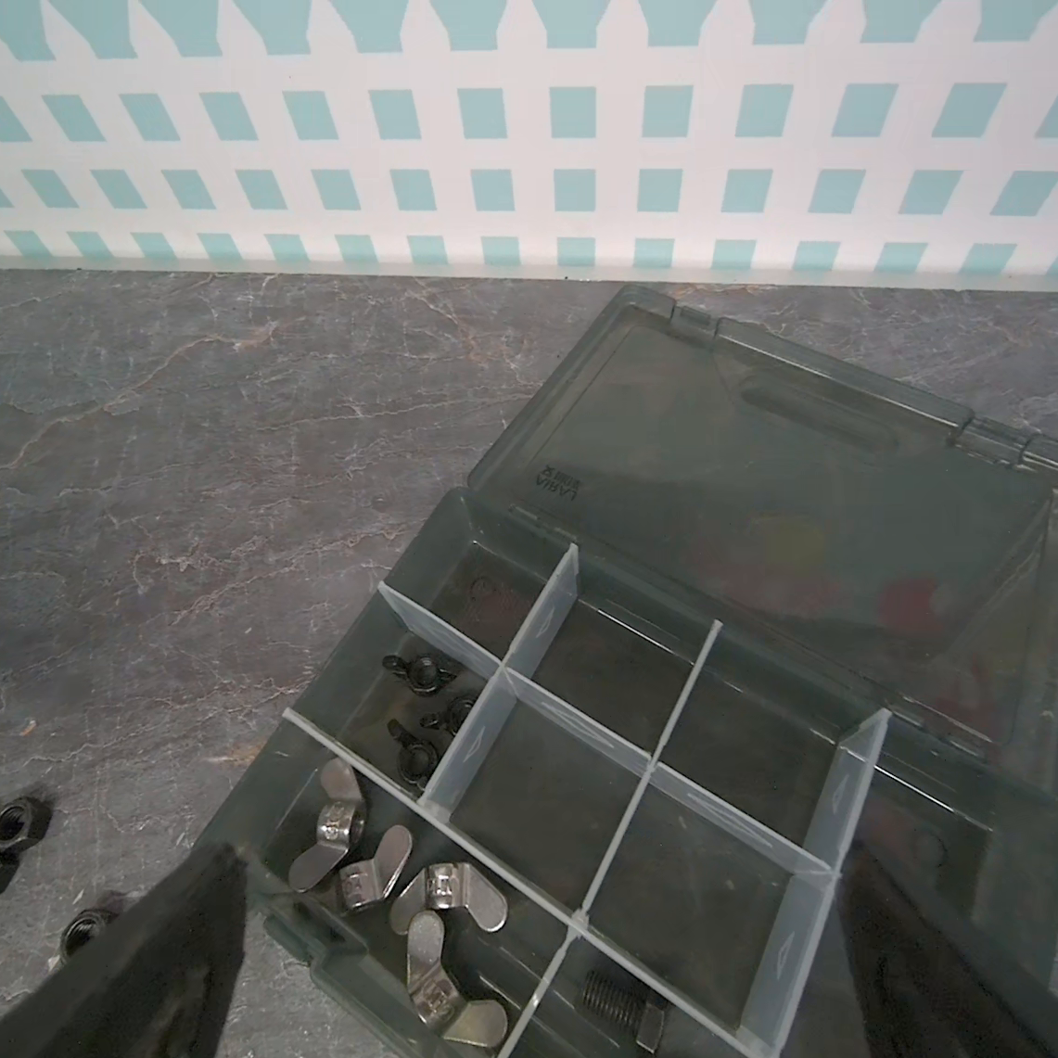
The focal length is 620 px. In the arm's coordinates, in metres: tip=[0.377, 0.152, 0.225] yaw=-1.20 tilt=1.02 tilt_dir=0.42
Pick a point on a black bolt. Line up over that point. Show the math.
Black bolt: at (620, 1002)
Going straight down, the gripper lands at: (577, 930)
Offset right in the image: about 0.016 m
Offset up in the image: about -0.022 m
Image right, in the arm's axes = (cos(yaw), sin(yaw)) = (cos(-1.20), sin(-1.20)) = (0.362, -0.932)
Image up, in the arm's axes = (-sin(yaw), cos(yaw)) = (0.932, 0.362)
Move = offset right * image right + offset up * image up = 0.016 * (0.362, -0.932) + (-0.022) * (0.932, 0.362) = (-0.015, -0.023) m
New position = tip + move = (0.377, 0.152) + (-0.015, -0.023) = (0.362, 0.129) m
Distance to move = sqrt((-0.015)^2 + (-0.023)^2) = 0.027 m
Already lined up (within 0.02 m)? 0.027 >= 0.02, so no
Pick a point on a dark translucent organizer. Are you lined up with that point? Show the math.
Dark translucent organizer: at (332, 949)
Going straight down, the gripper lands at: (577, 930)
Offset right in the image: about -0.096 m
Offset up in the image: about -0.007 m
Image right, in the arm's axes = (cos(yaw), sin(yaw)) = (cos(-1.20), sin(-1.20)) = (0.362, -0.932)
Image up, in the arm's axes = (-sin(yaw), cos(yaw)) = (0.932, 0.362)
Move = offset right * image right + offset up * image up = -0.096 * (0.362, -0.932) + (-0.007) * (0.932, 0.362) = (-0.041, 0.087) m
New position = tip + move = (0.377, 0.152) + (-0.041, 0.087) = (0.336, 0.239) m
Distance to move = sqrt((-0.041)^2 + 0.087^2) = 0.096 m
Lined up (within 0.02 m)? 0.096 >= 0.02, so no
